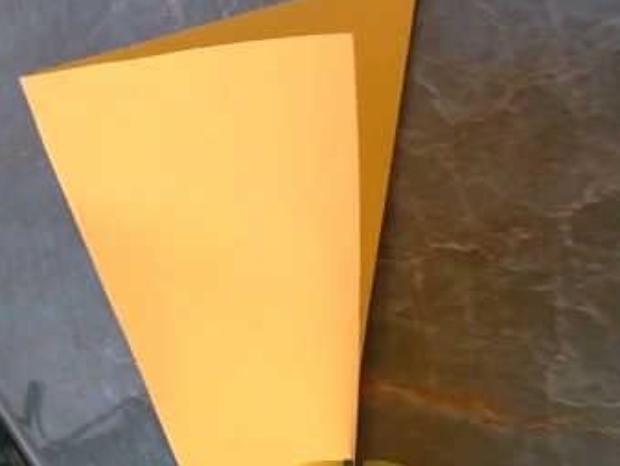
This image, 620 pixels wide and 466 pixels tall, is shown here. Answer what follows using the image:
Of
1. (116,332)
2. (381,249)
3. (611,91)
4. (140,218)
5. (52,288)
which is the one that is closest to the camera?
(611,91)

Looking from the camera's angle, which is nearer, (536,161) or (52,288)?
(536,161)

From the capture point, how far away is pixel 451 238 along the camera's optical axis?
0.447ft

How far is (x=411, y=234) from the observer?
0.476 feet

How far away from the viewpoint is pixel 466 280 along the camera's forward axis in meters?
0.136

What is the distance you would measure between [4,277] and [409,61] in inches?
13.27

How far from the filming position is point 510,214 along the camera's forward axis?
4.89 inches

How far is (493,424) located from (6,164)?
30.7cm

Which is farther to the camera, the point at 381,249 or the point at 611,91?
the point at 381,249

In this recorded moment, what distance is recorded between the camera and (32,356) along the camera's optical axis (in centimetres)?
39.4

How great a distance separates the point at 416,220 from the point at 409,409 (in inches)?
1.68

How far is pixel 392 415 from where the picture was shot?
0.160 m

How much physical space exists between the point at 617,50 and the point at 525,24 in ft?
0.056

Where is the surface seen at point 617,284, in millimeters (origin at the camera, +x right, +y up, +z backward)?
(48, -8, -110)

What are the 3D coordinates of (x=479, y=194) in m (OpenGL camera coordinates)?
(0.031, 0.007, -0.129)

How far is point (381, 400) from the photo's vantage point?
0.163 metres

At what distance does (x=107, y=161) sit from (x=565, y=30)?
0.082m

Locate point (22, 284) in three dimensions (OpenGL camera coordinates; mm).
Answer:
(-149, -27, -386)

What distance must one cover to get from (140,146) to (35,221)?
0.246 metres

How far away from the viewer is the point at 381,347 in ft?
0.522

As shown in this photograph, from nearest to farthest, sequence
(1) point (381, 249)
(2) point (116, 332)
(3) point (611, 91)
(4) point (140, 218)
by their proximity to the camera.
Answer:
1. (3) point (611, 91)
2. (4) point (140, 218)
3. (1) point (381, 249)
4. (2) point (116, 332)

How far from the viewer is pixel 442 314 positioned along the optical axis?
0.142 m

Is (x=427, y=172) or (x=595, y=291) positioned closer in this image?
(x=595, y=291)
